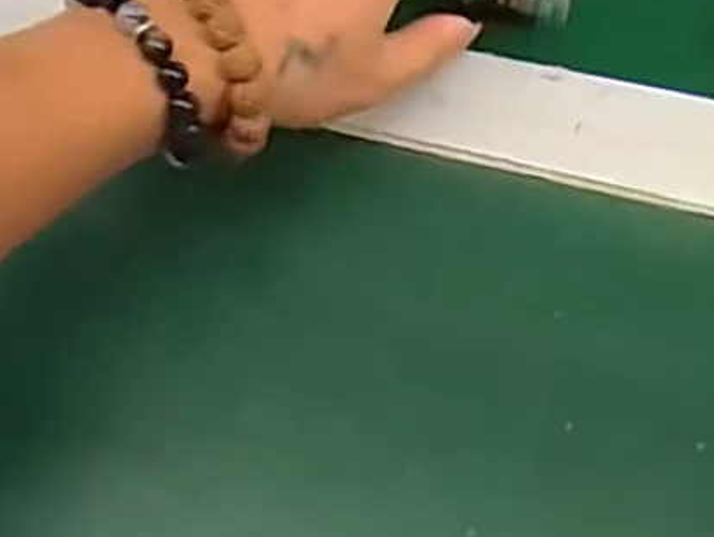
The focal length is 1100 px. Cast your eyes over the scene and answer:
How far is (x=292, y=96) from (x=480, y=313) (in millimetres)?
99

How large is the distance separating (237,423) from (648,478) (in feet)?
0.436

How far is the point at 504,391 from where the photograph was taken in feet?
1.215

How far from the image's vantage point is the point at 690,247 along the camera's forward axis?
392mm

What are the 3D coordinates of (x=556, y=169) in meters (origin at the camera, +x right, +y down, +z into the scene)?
(0.074, -0.037, 0.410)

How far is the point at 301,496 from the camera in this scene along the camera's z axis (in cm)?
36.0

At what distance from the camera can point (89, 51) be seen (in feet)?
1.128

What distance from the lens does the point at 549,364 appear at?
373 mm

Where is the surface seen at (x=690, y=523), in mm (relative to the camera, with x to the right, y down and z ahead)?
(102, 78, 353)

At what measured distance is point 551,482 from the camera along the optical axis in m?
0.358

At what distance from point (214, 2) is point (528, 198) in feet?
0.440

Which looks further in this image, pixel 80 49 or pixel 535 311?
pixel 535 311

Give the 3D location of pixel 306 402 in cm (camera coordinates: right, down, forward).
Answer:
(-1.7, 4.4, 37.3)

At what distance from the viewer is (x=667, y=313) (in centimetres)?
38.1

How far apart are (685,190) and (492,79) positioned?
8.1 centimetres

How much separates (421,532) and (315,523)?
1.31 inches

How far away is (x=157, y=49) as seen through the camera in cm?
31.9

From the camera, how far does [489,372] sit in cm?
37.3

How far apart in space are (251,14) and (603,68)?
6.40 inches
